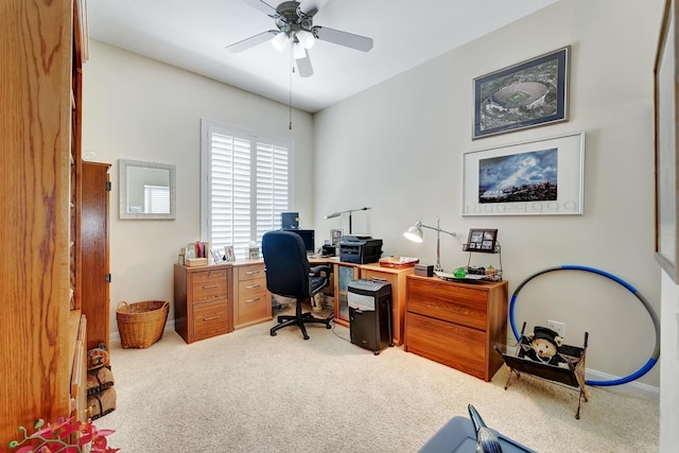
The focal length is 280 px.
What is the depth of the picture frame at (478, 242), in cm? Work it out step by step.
Edge pixels: (464, 244), (496, 244)
Actual span ≈ 28.4 cm
Apparent span = 496 - 464 = 32 px
Distance from the camera = focal length · actual span / apparent span = 280 · 28.4 / 32 = 248.5 cm
